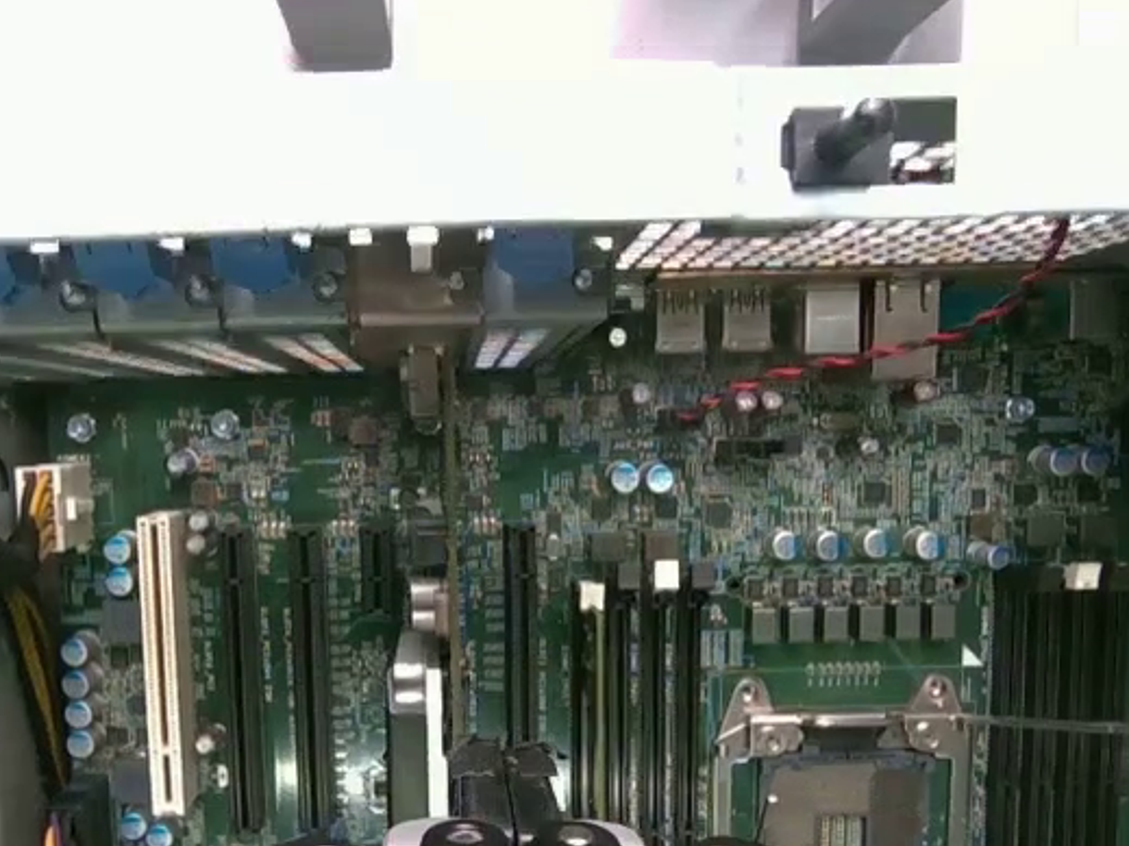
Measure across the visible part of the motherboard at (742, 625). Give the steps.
True size ≈ 31.4 cm
Edges: (64, 620), (1128, 628)
Size in the image = sqrt((1128 - 64)^2 + (628 - 620)^2) = 1064 px
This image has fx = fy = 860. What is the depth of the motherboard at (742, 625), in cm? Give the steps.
Depth = focal length * true size / size in the image = 860 * 31.4 / 1064 = 25.4 cm
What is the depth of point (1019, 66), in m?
0.095
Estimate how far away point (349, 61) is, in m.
0.256
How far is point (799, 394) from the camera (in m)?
0.246
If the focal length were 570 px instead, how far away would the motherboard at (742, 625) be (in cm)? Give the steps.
Depth = focal length * true size / size in the image = 570 * 31.4 / 1064 = 16.8 cm
